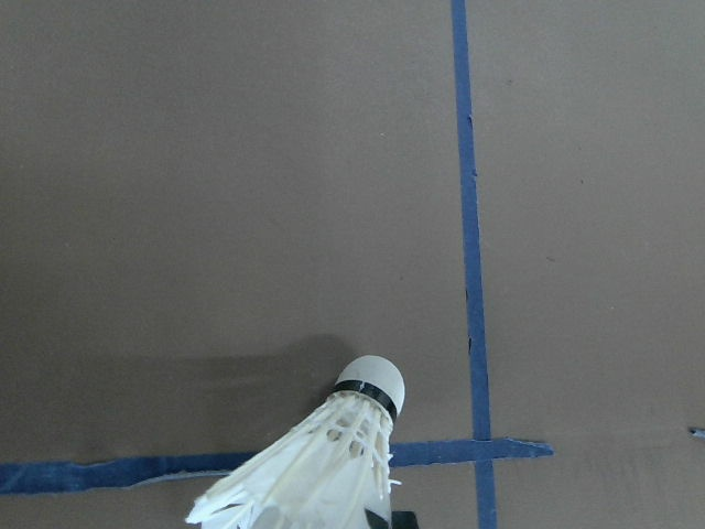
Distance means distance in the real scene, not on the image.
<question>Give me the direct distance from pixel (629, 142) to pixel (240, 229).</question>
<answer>10.6 inches</answer>
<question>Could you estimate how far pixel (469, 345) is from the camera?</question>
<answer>9.8 inches</answer>
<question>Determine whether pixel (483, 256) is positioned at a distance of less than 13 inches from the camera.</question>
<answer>yes</answer>
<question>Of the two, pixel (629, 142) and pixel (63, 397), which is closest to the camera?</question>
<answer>pixel (63, 397)</answer>
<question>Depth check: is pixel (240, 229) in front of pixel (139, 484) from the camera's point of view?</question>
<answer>no</answer>
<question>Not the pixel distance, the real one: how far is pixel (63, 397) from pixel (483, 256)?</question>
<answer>7.6 inches</answer>
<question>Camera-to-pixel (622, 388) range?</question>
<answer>11.2 inches</answer>
